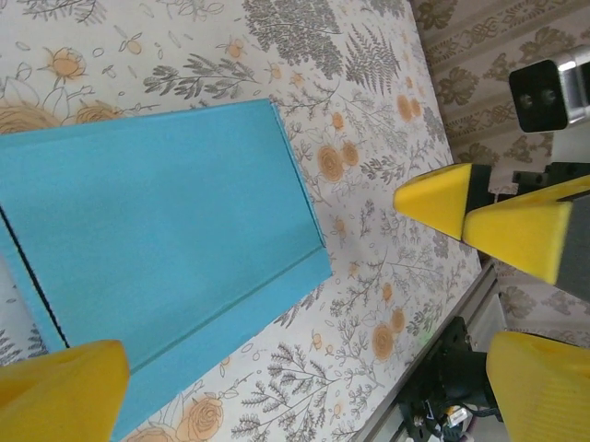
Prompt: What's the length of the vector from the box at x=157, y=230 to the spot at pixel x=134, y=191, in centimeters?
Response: 2.5

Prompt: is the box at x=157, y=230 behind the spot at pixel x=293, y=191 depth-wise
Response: No.

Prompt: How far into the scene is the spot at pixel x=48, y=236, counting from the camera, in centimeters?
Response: 16.8

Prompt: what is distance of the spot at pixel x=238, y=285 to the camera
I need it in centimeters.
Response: 23.9

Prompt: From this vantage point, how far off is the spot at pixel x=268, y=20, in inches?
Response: 13.6

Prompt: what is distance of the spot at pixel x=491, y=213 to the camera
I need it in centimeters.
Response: 15.8

